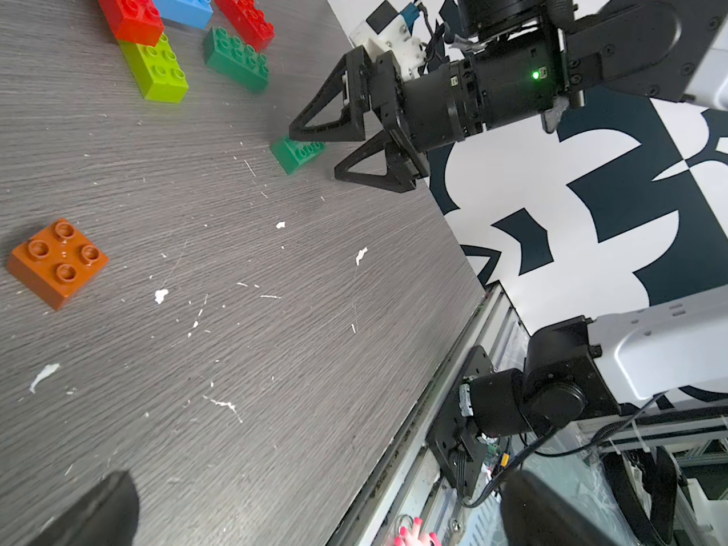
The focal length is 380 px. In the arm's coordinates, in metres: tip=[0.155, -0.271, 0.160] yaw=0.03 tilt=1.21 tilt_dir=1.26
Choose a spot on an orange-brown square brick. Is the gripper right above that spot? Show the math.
Orange-brown square brick: pixel (57, 261)
Spot straight below the gripper: (110, 528)
Error right in the picture ≈ -0.065 m
Error up in the picture ≈ 0.106 m
Picture right, in the arm's axes = (cos(yaw), sin(yaw)) = (cos(0.03), sin(0.03)) = (1.000, 0.030)
Picture up, in the arm's axes = (-sin(yaw), cos(yaw)) = (-0.030, 1.000)
Move = error right * picture right + error up * picture up = -0.065 * (1.000, 0.030) + 0.106 * (-0.030, 1.000) = (-0.068, 0.104) m
New position = tip + move = (0.155, -0.271) + (-0.068, 0.104) = (0.087, -0.167) m
Length of the move = sqrt((-0.068)^2 + 0.104^2) = 0.124 m
Lined up (within 0.02 m)? 0.124 >= 0.02, so no
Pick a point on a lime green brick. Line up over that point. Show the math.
Lime green brick: pixel (152, 61)
Spot straight below the gripper: (110, 528)
Error right in the picture ≈ -0.061 m, after correcting for the viewing angle (in raw pixels, the point is right of the landing spot)
Error up in the picture ≈ 0.285 m
Picture right, in the arm's axes = (cos(yaw), sin(yaw)) = (cos(0.03), sin(0.03)) = (1.000, 0.030)
Picture up, in the arm's axes = (-sin(yaw), cos(yaw)) = (-0.030, 1.000)
Move = error right * picture right + error up * picture up = -0.061 * (1.000, 0.030) + 0.285 * (-0.030, 1.000) = (-0.070, 0.283) m
New position = tip + move = (0.155, -0.271) + (-0.070, 0.283) = (0.085, 0.012) m
Length of the move = sqrt((-0.070)^2 + 0.283^2) = 0.292 m
Already lined up (within 0.02 m)? 0.292 >= 0.02, so no
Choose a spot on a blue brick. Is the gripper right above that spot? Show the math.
Blue brick: pixel (182, 1)
Spot straight below the gripper: (110, 528)
Error right in the picture ≈ -0.060 m, after correcting for the viewing angle (in raw pixels, the point is right of the landing spot)
Error up in the picture ≈ 0.348 m
Picture right, in the arm's axes = (cos(yaw), sin(yaw)) = (cos(0.03), sin(0.03)) = (1.000, 0.030)
Picture up, in the arm's axes = (-sin(yaw), cos(yaw)) = (-0.030, 1.000)
Move = error right * picture right + error up * picture up = -0.060 * (1.000, 0.030) + 0.348 * (-0.030, 1.000) = (-0.070, 0.346) m
New position = tip + move = (0.155, -0.271) + (-0.070, 0.346) = (0.085, 0.075) m
Length of the move = sqrt((-0.070)^2 + 0.346^2) = 0.353 m
Lined up (within 0.02 m)? 0.353 >= 0.02, so no
